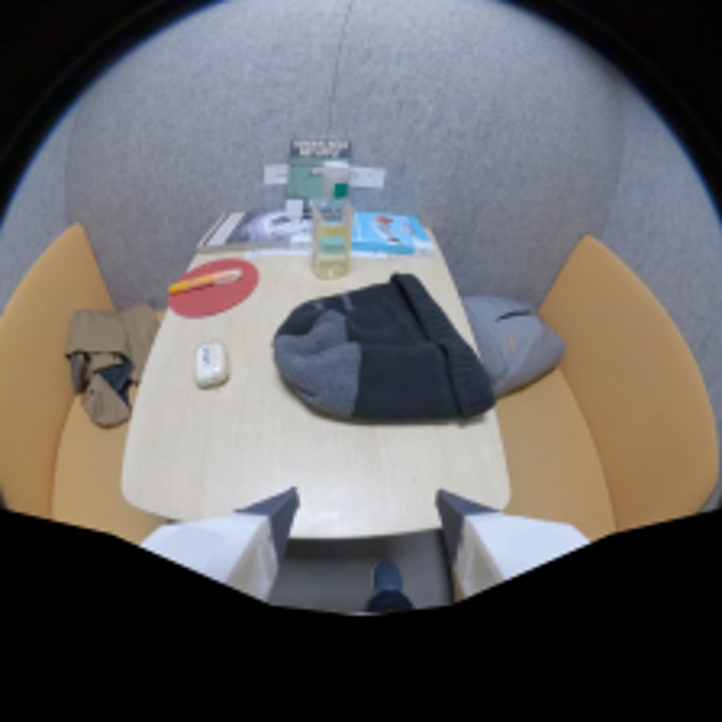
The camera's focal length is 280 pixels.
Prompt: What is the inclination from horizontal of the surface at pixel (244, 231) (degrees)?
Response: 2°

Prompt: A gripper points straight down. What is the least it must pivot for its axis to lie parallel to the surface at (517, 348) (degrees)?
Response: 57°

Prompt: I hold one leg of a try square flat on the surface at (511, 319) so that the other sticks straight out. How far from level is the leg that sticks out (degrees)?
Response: 87°

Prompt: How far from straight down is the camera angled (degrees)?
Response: 41°

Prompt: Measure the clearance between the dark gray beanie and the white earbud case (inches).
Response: 2.6 inches

